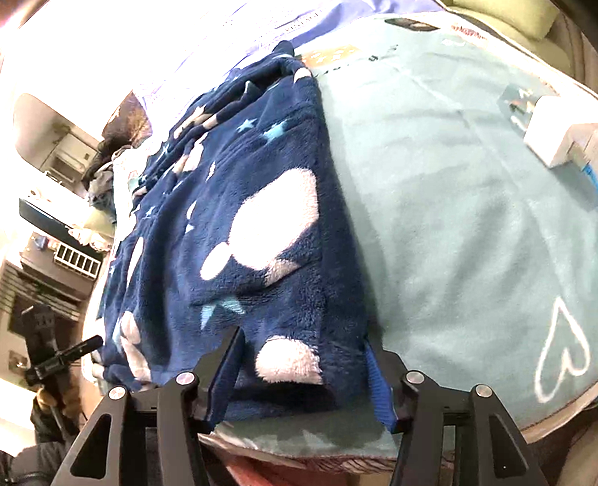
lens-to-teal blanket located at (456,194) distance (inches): 4.2
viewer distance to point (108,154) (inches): 44.7
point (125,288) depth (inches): 9.8
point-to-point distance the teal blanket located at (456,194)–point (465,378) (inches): 3.5
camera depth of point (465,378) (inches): 2.8
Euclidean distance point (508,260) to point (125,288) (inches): 14.1
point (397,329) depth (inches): 3.8
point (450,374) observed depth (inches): 3.0
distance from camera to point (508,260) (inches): 3.2
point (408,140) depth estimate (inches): 5.4
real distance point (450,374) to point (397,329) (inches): 1.3
